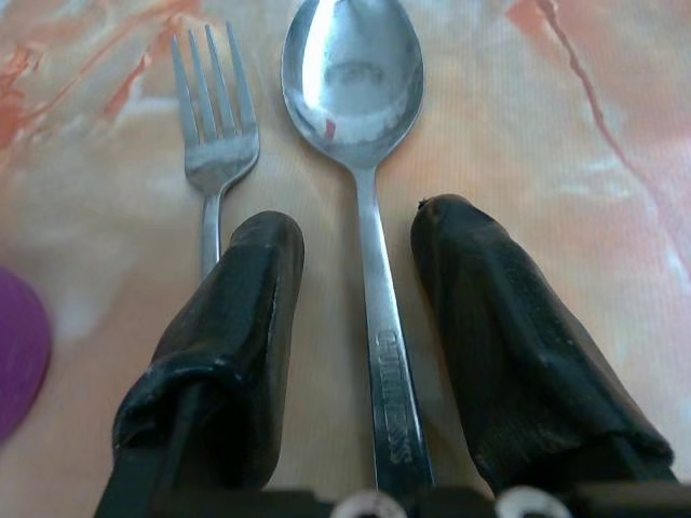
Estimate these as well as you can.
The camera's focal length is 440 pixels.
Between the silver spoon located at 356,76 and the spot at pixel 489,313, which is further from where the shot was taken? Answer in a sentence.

Between the spot at pixel 489,313 and the silver spoon located at 356,76, the more distant from the lens is the silver spoon located at 356,76.

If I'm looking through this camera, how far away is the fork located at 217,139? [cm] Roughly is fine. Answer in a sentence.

Along the camera's viewing axis, the fork located at 217,139 is 13 cm out.

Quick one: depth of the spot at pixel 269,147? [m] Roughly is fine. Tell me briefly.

The spot at pixel 269,147 sits 0.13 m from the camera.

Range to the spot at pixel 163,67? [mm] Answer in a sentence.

Along the camera's viewing axis, the spot at pixel 163,67 is 151 mm out.

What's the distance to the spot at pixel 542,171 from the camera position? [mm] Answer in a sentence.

Measured from the camera, the spot at pixel 542,171 is 114 mm away.

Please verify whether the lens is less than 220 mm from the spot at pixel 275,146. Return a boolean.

true

